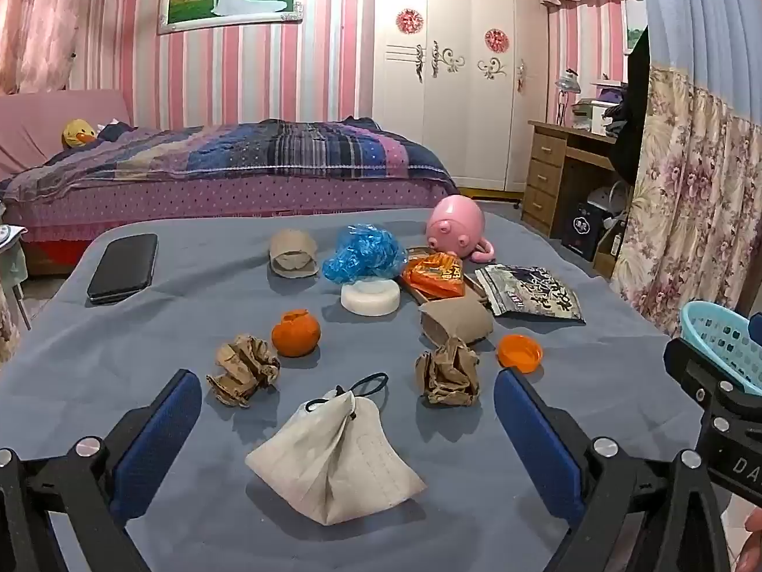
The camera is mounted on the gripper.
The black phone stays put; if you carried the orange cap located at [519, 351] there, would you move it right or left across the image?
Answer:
left
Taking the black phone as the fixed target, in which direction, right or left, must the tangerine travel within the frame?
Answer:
left
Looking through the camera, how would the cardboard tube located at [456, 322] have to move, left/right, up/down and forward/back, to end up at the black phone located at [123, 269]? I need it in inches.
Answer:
left 14 / up 2 / forward 4
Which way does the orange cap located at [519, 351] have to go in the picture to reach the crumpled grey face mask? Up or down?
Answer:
down
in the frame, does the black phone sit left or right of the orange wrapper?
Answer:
left
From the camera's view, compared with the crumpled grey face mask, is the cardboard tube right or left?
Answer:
right
